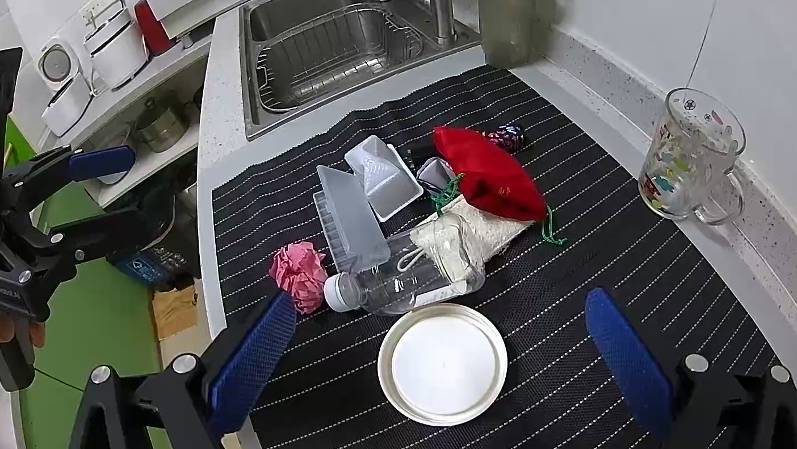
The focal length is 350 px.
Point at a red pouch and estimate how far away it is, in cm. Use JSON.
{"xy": [490, 174], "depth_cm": 28.9}
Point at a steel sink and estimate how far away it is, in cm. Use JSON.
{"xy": [331, 49], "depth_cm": 73.2}
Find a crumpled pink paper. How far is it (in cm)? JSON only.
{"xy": [298, 269], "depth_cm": 27.8}
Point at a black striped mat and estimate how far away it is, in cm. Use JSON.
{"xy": [581, 256], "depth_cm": 29.6}
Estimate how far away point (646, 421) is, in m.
0.061
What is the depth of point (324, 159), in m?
0.401
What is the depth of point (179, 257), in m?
1.106
